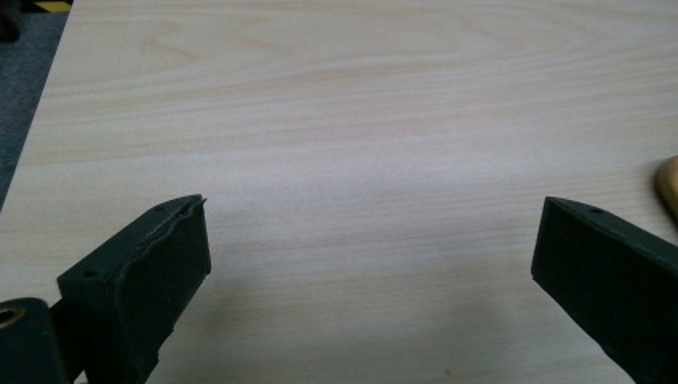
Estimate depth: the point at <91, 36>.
about 0.152m

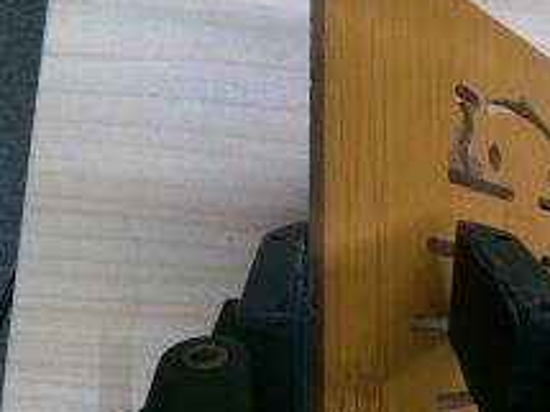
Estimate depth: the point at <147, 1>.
about 0.188m

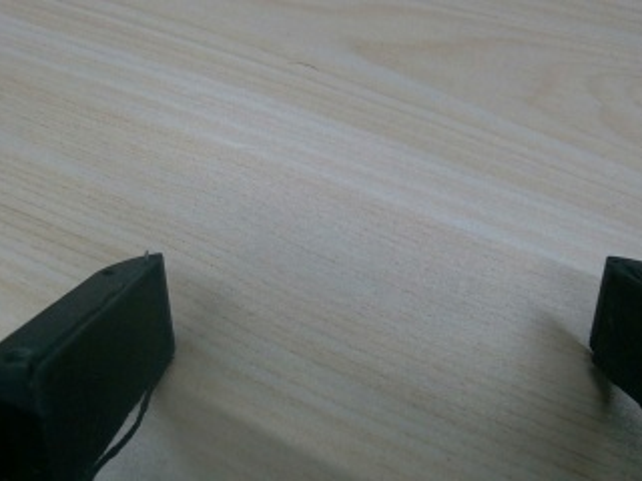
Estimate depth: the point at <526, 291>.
about 0.102m

